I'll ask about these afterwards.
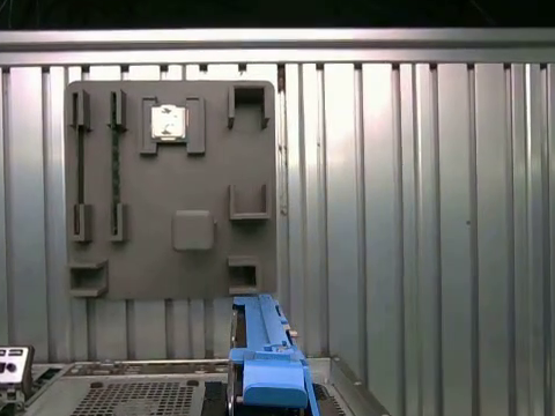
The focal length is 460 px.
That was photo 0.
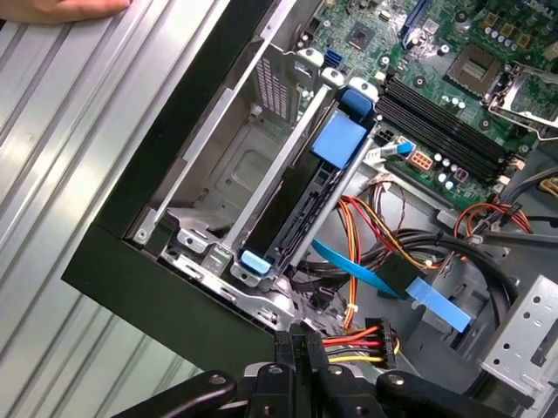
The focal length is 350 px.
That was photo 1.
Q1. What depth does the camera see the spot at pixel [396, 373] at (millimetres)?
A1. ~105mm

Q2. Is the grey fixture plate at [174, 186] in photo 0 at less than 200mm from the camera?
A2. No

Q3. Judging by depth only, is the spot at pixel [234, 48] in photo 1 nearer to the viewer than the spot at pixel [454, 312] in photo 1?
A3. No

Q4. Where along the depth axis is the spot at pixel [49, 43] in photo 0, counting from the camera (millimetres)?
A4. ~450mm

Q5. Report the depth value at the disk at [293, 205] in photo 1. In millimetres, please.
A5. ~196mm

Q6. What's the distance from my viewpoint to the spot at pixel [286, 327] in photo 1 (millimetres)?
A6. ~182mm

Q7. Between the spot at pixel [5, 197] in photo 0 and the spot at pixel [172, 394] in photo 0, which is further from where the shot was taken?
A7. The spot at pixel [5, 197] in photo 0

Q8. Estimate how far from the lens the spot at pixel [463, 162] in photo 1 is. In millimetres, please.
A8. ~324mm

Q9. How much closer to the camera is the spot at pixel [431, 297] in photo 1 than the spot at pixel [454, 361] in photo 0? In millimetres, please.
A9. 347mm

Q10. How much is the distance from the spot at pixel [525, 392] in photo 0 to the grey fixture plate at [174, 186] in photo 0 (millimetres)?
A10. ~429mm

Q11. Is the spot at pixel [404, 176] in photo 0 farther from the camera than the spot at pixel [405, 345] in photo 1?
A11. Yes

